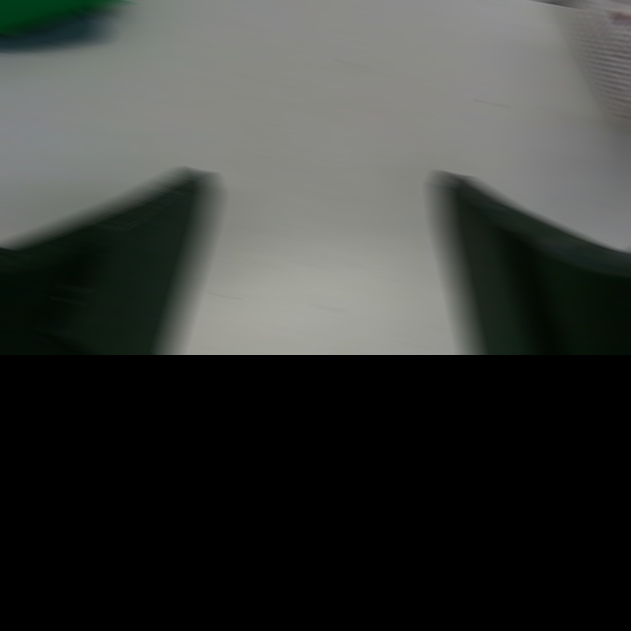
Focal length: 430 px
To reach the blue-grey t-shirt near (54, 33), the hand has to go left.
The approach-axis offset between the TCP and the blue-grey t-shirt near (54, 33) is 25cm.
